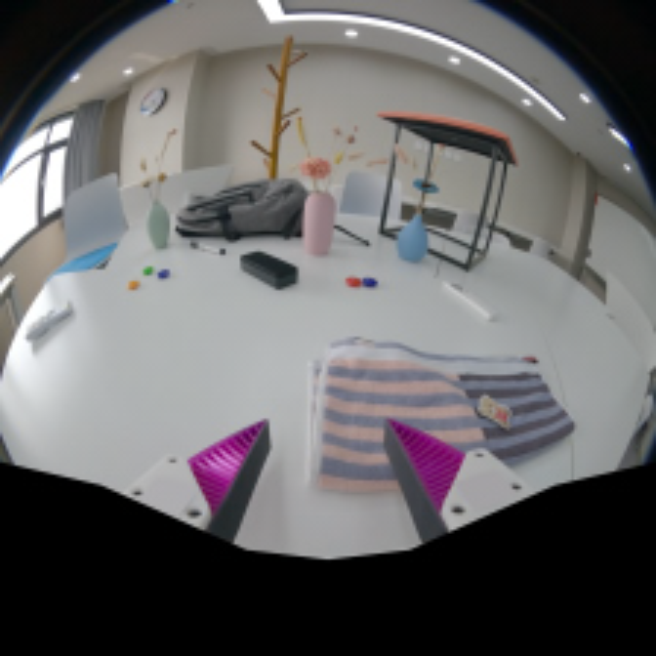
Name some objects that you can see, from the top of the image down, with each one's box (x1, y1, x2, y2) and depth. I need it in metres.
- wooden coat rack: [252, 35, 308, 179], 0.918 m
- pink flower: [302, 158, 331, 179], 0.469 m
- gray backpack: [176, 179, 308, 240], 0.658 m
- pink vase: [302, 193, 337, 255], 0.548 m
- green vase: [146, 199, 170, 249], 0.558 m
- blue vase: [398, 214, 428, 264], 0.613 m
- striped folded cloth: [310, 337, 574, 492], 0.272 m

